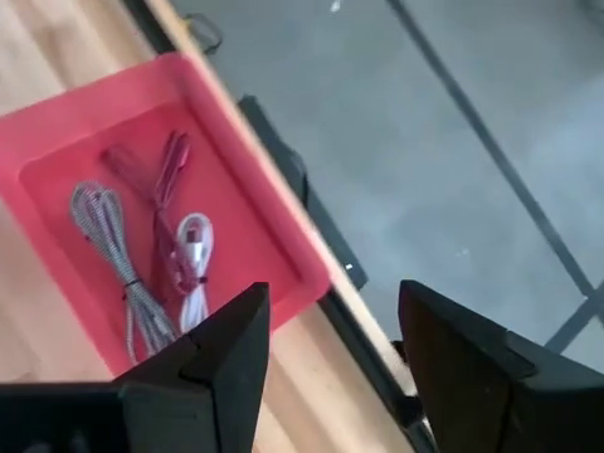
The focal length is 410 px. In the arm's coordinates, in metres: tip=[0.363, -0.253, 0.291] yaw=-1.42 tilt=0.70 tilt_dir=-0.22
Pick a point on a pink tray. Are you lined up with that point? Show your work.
Pink tray: pixel (37, 146)
Spot straight below the gripper: (215, 333)
Gap right in the picture ≈ -0.170 m
Gap up in the picture ≈ 0.157 m
Picture right, in the arm's axes = (cos(yaw), sin(yaw)) = (cos(-1.42), sin(-1.42)) = (0.150, -0.989)
Picture up, in the arm's axes = (-sin(yaw), cos(yaw)) = (0.989, 0.150)
Move = gap right × picture right + gap up × picture up = -0.170 × (0.150, -0.989) + 0.157 × (0.989, 0.150) = (0.130, 0.192) m
Target = tip + move = (0.363, -0.253) + (0.130, 0.192) = (0.493, -0.061) m
Distance to move = √(0.130² + 0.192²) = 0.232 m
Lined up (within 0.02 m)? 0.232 ≥ 0.02, so no
